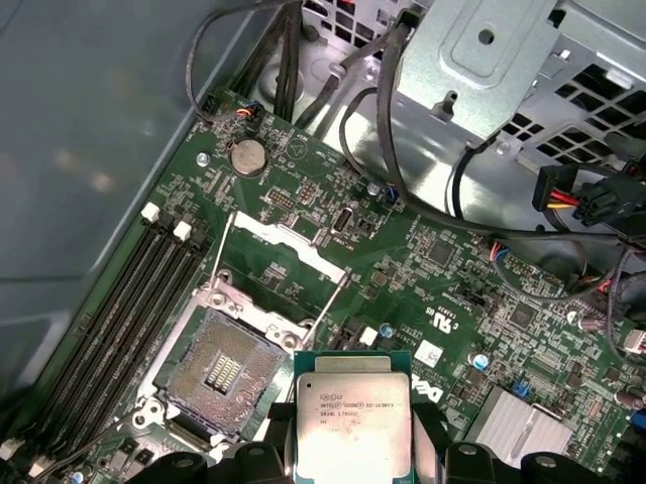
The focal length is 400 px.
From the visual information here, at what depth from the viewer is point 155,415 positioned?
22.2 centimetres

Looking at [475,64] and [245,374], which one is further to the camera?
[245,374]

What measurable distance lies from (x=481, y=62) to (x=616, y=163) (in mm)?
113

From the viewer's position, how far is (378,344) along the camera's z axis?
221 mm

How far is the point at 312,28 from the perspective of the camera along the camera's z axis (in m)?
0.246

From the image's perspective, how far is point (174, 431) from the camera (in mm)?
221

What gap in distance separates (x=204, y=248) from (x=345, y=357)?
11.2 cm

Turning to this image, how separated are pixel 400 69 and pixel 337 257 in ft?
0.360

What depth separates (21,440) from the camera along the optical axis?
0.701 feet

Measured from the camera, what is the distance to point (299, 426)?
14.5cm

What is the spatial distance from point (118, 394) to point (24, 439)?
0.170 ft

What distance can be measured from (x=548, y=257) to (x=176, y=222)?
0.219 m

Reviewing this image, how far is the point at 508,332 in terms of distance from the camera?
22.7 centimetres

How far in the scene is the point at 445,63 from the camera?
5.95 inches

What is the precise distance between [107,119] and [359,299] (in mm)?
154

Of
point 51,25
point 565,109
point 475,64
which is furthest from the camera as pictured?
point 565,109

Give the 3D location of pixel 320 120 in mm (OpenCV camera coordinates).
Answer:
(-1, -79, 248)

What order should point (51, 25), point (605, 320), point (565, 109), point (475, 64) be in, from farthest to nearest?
point (605, 320)
point (565, 109)
point (475, 64)
point (51, 25)

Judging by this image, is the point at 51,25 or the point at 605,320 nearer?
the point at 51,25

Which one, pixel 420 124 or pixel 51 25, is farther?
pixel 420 124

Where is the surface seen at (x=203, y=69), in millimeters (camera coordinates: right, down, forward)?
(-64, -98, 216)

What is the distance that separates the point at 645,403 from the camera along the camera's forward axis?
0.215m

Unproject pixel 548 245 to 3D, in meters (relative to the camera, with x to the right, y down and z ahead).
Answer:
(0.138, -0.001, 0.240)
